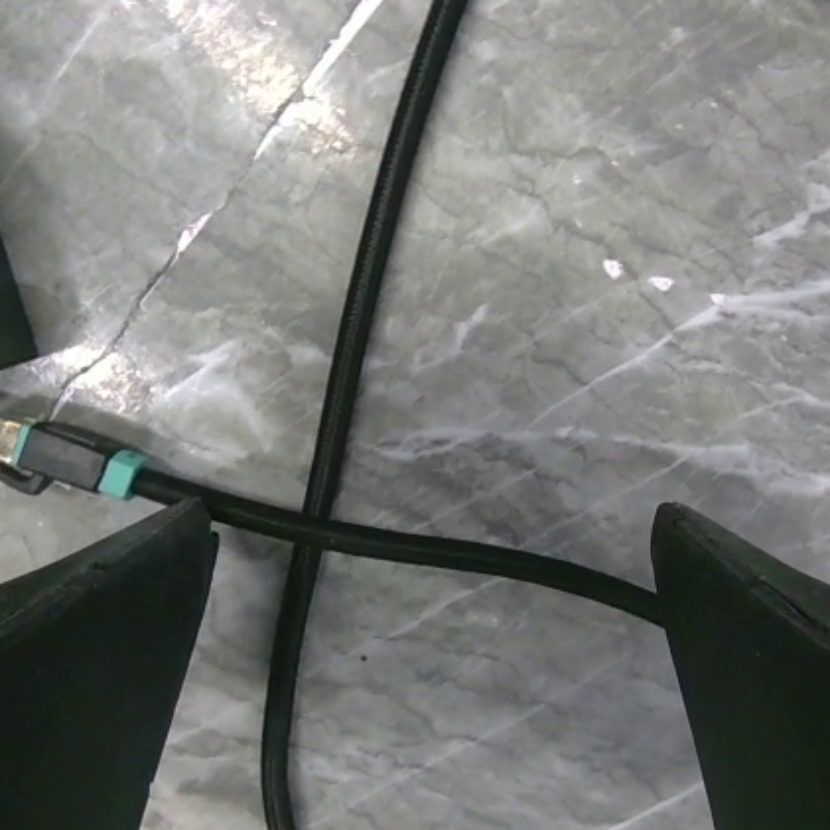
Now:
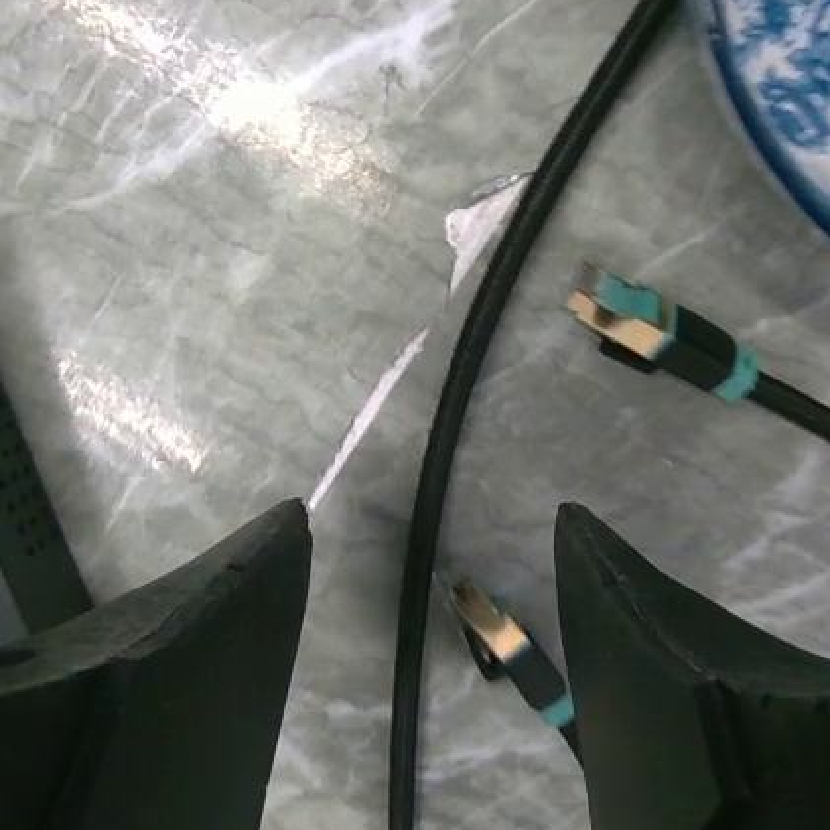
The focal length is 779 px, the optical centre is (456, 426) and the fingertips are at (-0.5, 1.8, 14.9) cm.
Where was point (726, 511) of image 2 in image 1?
[767, 174]
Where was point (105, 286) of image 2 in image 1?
out of view
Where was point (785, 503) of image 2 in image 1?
out of view
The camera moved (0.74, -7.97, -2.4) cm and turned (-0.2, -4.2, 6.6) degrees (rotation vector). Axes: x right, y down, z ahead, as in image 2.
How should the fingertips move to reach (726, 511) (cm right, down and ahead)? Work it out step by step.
In image 1: (767, 174)
Lens distortion: small
Without the rotation = (767, 174) rotated by (0.2, 4.2, -6.6) degrees = (803, 124)
Parallax in y = 124 - 511 = -387 px
Pixels from centre = 124 - 426 = -302 px
Depth = (focal length * move down - pixels from centre * move ahead) / parallax = (779 * (-7.97) - (-302) * (-2.4)) / (-387) = (-6208.63 - 724.8) / (-387) = -6933.43 / (-387) = 17.9 cm
Right of the camera = (x - centre x) * depth / focal length = (726 - 456) * 17.9 / 779 = 6.2 cm
Down from the camera = (y - centre y) * depth / focal length = (511 - 426) * 17.9 / 779 = 2.0 cm
Offset = (right, down, depth) - fingertips = (6.2, 2.0, 17.9) - (-0.5, 1.8, 14.9) = (6.7, 0.2, 3.0) cm
Between the fingers? no
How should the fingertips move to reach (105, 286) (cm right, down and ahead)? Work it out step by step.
In image 1: out of view, so can't triangulate
Depth: about 16.0 cm
Right of the camera = (x - centre x) * depth / focal length = (105 - 456) * 16.0 / 779 = -7.2 cm
Down from the camera = (y - centre y) * depth / focal length = (286 - 426) * 16.0 / 779 = -2.9 cm
Offset = (right, down, depth) - fingertips = (-7.2, -2.9, 16.0) - (-0.5, 1.8, 14.9) = (-6.7, -4.7, 1.1) cm
Between the fingers? no
